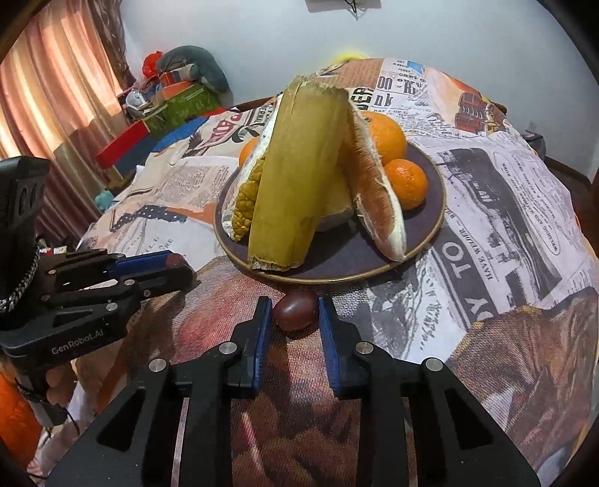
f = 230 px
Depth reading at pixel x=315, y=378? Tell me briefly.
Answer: The camera's distance to pixel x=315, y=378 comes out to 10.5 centimeters.
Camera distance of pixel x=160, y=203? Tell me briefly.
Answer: By my estimate, pixel x=160, y=203 is 24.0 centimeters from the camera.
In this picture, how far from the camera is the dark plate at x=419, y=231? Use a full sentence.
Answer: The distance from the camera to the dark plate at x=419, y=231 is 13.0 centimeters.
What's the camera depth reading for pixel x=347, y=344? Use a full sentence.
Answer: In this image, the depth of pixel x=347, y=344 is roughly 8.1 centimeters.
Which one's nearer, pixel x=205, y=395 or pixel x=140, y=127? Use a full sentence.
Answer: Of pixel x=205, y=395 and pixel x=140, y=127, the shallower in depth is pixel x=205, y=395.
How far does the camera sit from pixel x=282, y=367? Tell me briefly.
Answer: Pixel x=282, y=367 has a depth from the camera of 11.2 centimeters.
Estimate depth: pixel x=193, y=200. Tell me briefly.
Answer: Pixel x=193, y=200 is at a depth of 22.8 centimeters.
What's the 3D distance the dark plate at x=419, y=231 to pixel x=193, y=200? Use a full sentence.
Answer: The distance separating the dark plate at x=419, y=231 and pixel x=193, y=200 is roughly 21.3 centimeters.
